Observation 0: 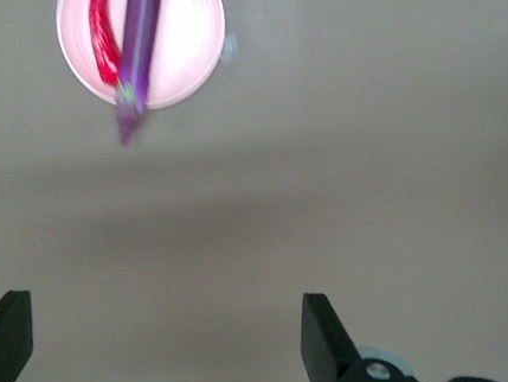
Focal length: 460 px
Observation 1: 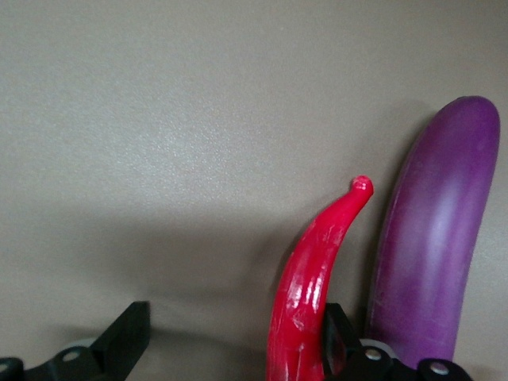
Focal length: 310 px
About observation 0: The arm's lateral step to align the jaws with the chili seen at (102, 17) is 10.4 centimeters left.
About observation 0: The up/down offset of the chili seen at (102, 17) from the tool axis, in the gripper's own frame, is 16.0 centimeters up.
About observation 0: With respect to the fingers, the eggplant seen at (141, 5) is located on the left.
